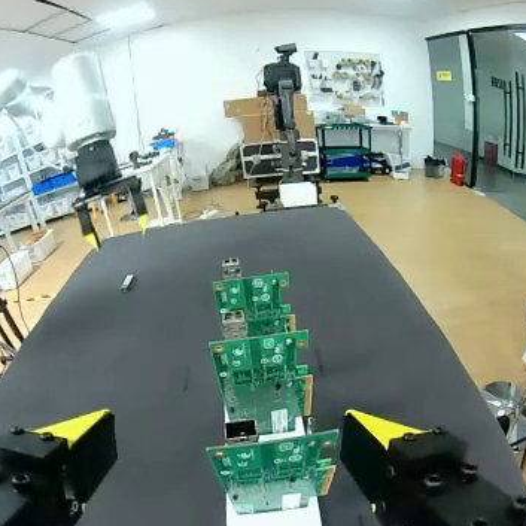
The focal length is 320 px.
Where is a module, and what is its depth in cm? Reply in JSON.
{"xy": [267, 389], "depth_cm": 23.0}
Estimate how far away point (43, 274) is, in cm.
263.4
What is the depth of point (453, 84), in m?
2.71
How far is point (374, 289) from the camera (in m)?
0.47
